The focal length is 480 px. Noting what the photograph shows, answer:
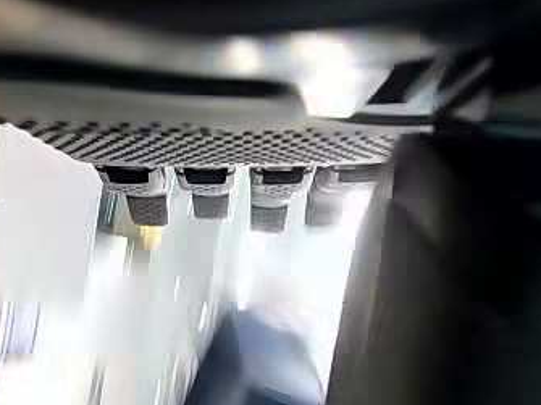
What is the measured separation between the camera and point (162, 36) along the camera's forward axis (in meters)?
0.049

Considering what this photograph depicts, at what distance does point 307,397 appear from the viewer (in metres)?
0.091

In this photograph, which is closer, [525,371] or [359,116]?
[525,371]

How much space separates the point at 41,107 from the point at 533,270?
0.056m

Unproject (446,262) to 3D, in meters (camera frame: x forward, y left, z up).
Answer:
(0.046, -0.016, -0.006)

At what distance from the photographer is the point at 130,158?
0.292 ft

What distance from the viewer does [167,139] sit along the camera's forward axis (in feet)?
0.241

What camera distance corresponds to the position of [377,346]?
2.12 inches

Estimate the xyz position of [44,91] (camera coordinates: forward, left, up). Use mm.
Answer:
(56, 25, 12)

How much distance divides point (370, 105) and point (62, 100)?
36 millimetres

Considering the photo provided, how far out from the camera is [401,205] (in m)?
0.054

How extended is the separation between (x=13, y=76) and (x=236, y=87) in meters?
0.024

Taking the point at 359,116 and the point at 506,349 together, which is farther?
the point at 359,116

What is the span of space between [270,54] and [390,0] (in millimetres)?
11

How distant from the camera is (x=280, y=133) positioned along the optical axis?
0.068 metres

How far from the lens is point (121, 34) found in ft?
0.160

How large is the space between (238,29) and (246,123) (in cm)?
1.7

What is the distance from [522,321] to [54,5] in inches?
1.96

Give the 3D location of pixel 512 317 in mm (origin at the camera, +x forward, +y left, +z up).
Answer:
(42, -21, -10)

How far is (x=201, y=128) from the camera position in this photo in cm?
6.7
